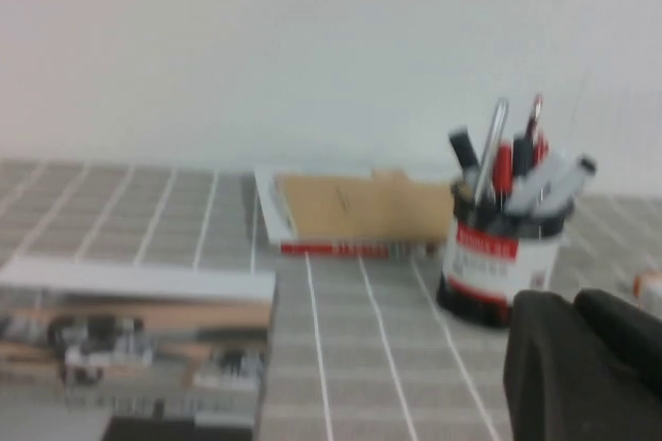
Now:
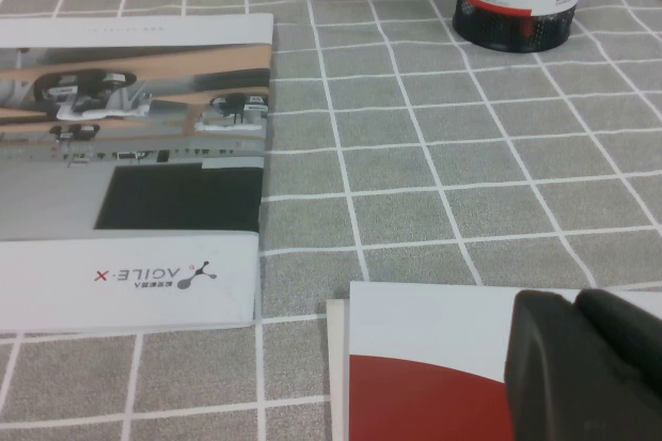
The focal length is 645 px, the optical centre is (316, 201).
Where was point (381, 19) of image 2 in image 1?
[372, 287]
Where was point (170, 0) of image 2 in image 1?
[184, 253]
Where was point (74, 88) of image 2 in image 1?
[85, 332]
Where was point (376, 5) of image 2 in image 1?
[368, 274]
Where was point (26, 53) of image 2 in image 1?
[45, 293]
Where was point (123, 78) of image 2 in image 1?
[132, 325]
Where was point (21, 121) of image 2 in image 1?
[31, 360]
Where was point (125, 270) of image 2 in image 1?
out of view
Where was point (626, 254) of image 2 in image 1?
out of view
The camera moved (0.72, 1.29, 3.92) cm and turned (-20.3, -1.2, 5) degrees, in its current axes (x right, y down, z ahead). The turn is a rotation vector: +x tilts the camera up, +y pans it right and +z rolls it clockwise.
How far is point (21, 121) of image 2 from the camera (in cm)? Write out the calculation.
Match in image 1: (31, 360)
Lens distortion: small
With the camera's turn undone = (31, 360) rotated by (20.3, 1.2, -5) degrees = (60, 151)
Parallax in x = 60 - 21 = 39 px
Pixels from centre = 60 - 316 = -256 px
Depth = (focal length * move right - pixels from centre * move ahead) / parallax = (645 * 0.72 - (-256) * 3.92) / 39 = (464.4 - (-1003.52)) / 39 = 1467.92 / 39 = 37.6 cm
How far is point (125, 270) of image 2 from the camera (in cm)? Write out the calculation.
Match in image 1: out of view, so can't triangulate
Estimated depth ~ 29.3 cm
